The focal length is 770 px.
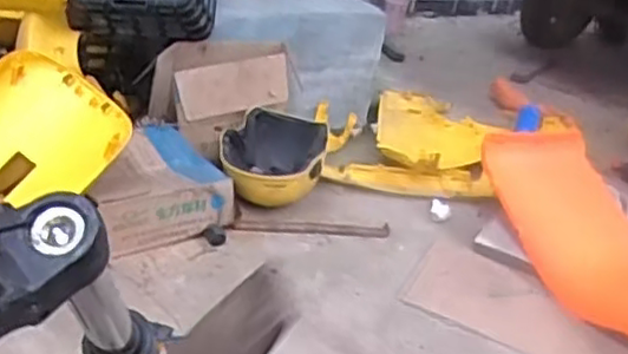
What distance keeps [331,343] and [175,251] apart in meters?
0.372

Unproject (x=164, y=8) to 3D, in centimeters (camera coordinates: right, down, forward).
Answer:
(-32.2, -36.2, 163.3)

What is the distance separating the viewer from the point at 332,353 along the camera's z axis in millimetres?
1244

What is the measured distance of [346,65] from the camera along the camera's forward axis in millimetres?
2182

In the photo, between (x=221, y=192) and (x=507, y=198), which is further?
(x=507, y=198)

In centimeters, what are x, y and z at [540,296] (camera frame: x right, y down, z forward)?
(45.7, 24.2, 158.6)

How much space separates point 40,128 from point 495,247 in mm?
1001

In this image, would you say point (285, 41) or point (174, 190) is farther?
point (285, 41)

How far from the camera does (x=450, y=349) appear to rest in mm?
1321

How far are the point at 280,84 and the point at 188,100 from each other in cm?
23.3

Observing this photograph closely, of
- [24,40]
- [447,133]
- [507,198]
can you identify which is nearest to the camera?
[24,40]

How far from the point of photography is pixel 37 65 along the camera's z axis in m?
1.406

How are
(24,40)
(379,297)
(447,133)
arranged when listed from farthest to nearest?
(447,133)
(24,40)
(379,297)

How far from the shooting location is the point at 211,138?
5.599 feet

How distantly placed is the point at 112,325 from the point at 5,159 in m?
1.074

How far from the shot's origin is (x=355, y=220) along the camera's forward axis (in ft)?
5.656

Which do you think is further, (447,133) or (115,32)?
(447,133)

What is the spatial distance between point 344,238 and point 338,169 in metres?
0.292

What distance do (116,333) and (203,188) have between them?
3.351 feet

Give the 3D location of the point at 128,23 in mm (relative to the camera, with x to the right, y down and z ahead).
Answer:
(-407, -338, 1658)

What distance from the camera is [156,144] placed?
5.283ft

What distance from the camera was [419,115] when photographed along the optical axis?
94.31 inches

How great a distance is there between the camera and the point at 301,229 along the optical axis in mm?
1629
